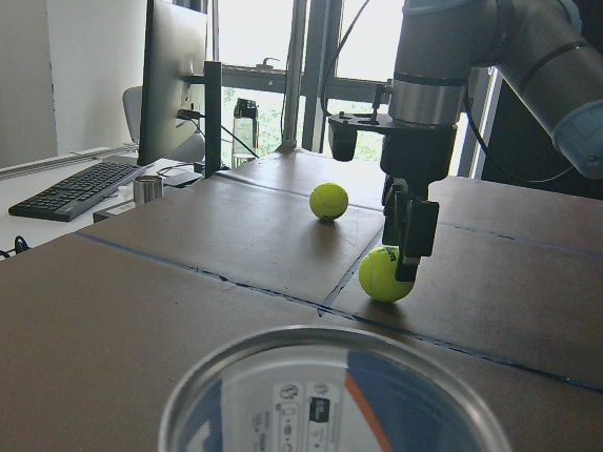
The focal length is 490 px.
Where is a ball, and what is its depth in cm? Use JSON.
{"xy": [379, 284], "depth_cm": 57.0}
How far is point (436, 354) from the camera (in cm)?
50.1
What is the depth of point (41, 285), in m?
0.581
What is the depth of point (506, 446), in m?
0.386
